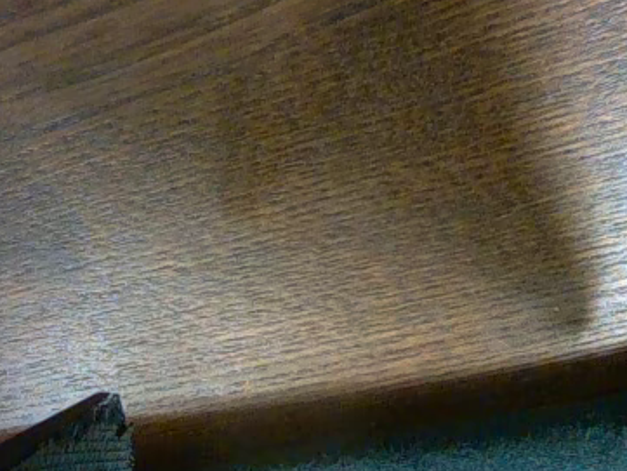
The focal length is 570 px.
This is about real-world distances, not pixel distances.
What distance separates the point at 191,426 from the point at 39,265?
51mm

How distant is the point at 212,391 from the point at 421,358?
0.163ft

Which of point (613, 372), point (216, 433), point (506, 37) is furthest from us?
point (216, 433)

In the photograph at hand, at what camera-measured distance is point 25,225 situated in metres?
0.125

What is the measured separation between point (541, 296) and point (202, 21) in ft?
0.258

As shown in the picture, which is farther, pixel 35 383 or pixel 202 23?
pixel 35 383

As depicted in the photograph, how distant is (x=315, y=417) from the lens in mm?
132

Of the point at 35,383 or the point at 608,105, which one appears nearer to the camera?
the point at 608,105

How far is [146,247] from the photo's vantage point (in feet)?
0.395

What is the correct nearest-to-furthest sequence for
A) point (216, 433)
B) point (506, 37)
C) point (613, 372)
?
1. point (506, 37)
2. point (613, 372)
3. point (216, 433)

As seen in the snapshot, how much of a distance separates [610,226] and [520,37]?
0.038m

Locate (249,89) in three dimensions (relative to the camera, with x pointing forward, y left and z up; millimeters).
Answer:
(100, 11, 25)

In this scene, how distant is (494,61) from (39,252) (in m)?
0.100

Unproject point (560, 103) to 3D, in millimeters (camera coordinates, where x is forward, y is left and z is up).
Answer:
(88, -41, 22)

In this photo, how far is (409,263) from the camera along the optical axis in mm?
108

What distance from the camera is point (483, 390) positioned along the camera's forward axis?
118 millimetres

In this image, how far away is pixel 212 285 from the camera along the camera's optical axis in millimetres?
121

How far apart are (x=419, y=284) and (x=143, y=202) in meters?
0.056

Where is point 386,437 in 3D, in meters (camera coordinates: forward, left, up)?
(0.126, -0.017, -0.045)

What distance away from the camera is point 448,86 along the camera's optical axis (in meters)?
0.091

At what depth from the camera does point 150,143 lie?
0.109 metres

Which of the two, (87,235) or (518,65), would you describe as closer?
(518,65)

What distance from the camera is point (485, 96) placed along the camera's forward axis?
0.090 meters
